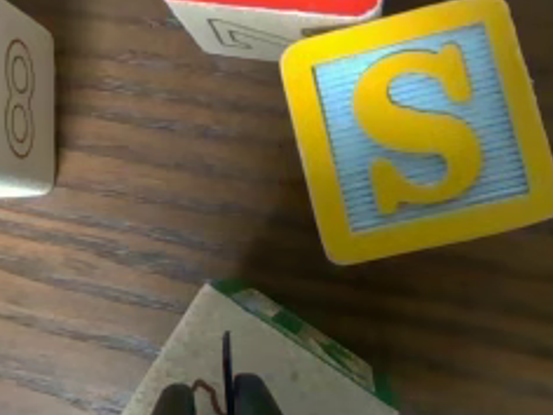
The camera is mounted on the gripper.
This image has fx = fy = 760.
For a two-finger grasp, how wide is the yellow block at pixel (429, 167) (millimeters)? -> 30mm
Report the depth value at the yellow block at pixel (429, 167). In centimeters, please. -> 9.6cm
